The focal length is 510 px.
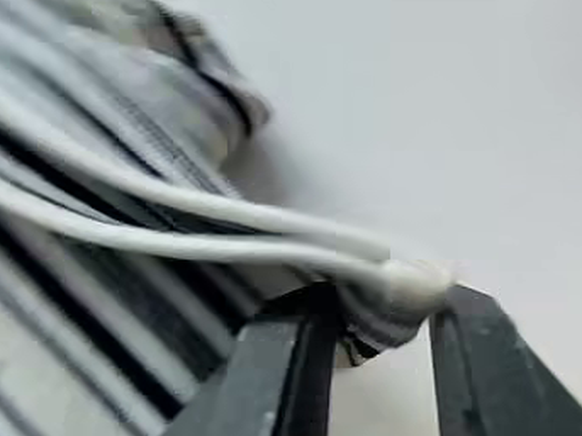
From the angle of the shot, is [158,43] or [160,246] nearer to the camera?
[160,246]

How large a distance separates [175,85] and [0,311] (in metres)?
0.06

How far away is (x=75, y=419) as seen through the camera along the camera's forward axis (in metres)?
0.09

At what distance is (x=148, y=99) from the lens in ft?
0.39

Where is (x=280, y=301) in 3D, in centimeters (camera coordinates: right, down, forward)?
(-0.2, 1.4, 8.8)

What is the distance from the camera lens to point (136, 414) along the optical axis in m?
0.09

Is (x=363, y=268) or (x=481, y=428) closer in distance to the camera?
(x=481, y=428)

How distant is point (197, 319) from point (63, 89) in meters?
0.05

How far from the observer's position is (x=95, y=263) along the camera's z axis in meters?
0.10

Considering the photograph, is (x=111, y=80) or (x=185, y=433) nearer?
(x=185, y=433)

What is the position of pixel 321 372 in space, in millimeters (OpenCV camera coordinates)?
(5, 23, 77)

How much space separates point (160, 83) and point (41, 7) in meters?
0.03

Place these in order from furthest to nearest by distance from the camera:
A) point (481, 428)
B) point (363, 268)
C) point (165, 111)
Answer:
point (165, 111), point (363, 268), point (481, 428)

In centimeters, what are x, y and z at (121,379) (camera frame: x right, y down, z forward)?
(-2.8, 2.7, 9.0)

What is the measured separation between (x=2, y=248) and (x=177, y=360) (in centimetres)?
3.4

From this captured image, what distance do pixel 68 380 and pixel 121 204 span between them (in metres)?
0.03

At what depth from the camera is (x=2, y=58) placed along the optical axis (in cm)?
11.4

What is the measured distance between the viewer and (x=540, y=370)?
6.2 centimetres

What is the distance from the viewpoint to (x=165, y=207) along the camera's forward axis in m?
0.10

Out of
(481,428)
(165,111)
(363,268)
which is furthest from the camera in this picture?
(165,111)

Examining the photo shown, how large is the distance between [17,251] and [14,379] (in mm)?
21

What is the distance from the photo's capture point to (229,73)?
5.70 inches

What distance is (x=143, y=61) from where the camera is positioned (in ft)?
0.42
